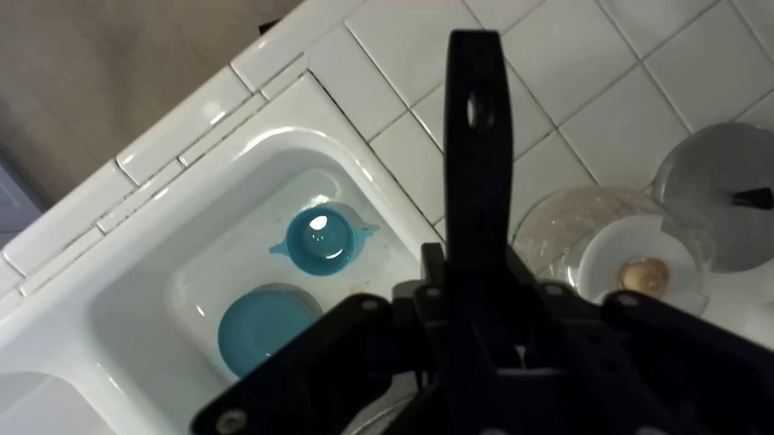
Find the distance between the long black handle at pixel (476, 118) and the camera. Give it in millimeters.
135 millimeters
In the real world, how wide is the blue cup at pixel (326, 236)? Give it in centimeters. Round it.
10 centimeters
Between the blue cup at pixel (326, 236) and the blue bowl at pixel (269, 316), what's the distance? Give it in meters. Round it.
0.15 meters
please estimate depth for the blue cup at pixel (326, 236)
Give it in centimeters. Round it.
64 centimeters
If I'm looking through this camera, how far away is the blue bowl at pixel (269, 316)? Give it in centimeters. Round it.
67 centimeters
